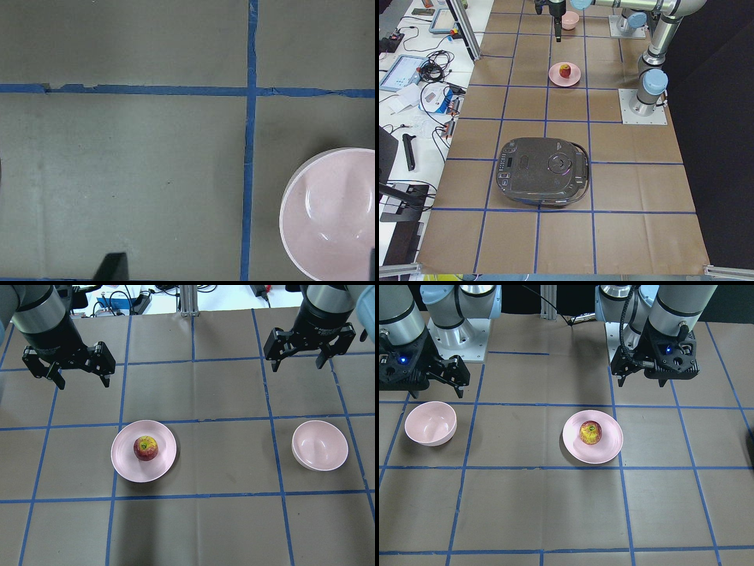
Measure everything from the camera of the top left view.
Q: For alignment with the bowl located at (354, 218), is a left correction of the hand required? Return JSON.
A: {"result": false}
Q: How far does the hand have to reach forward to get level with the bowl located at (354, 218)? Report lengths in mm. Return JSON.
A: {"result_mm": 297}
